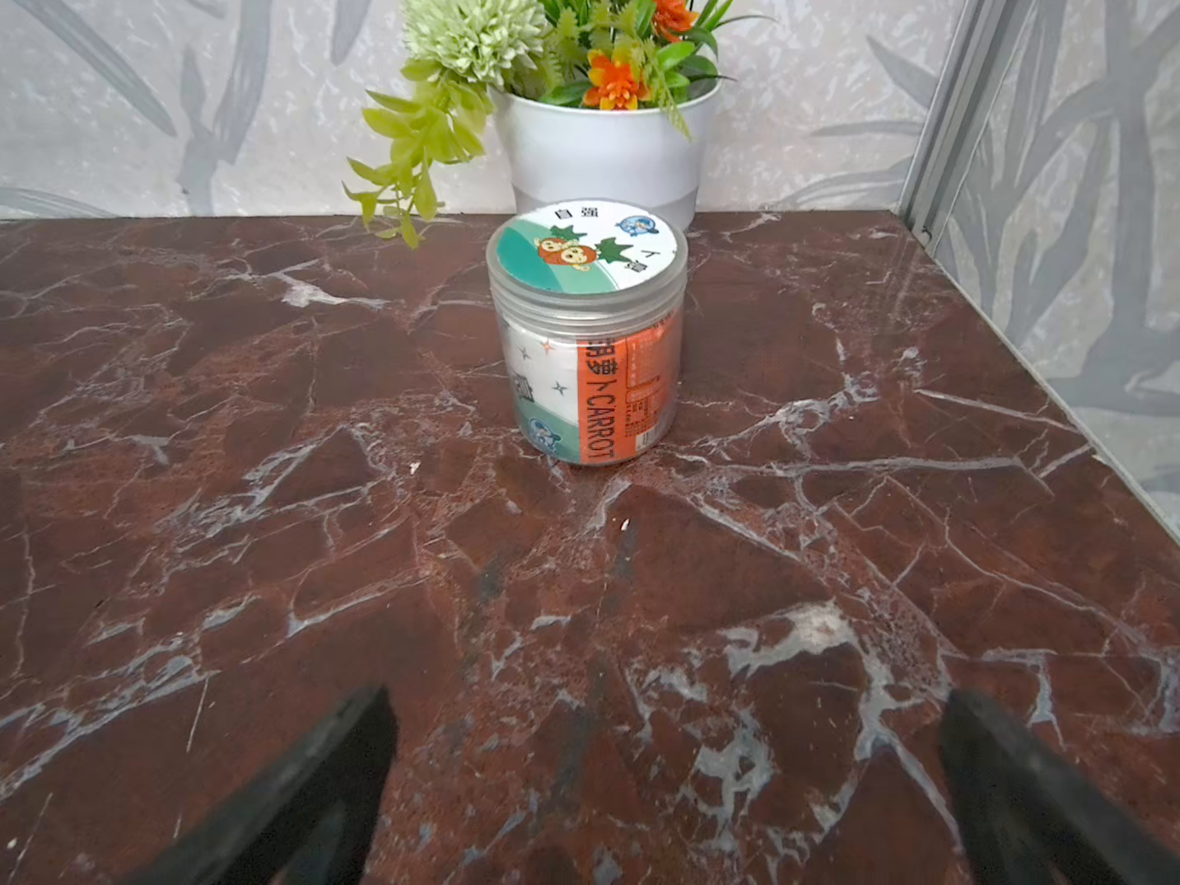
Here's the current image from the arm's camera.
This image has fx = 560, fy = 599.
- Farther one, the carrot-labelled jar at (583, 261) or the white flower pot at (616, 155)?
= white flower pot
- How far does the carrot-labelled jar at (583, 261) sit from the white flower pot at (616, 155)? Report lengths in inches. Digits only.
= 3.1
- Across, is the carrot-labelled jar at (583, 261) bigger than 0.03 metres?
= Yes.
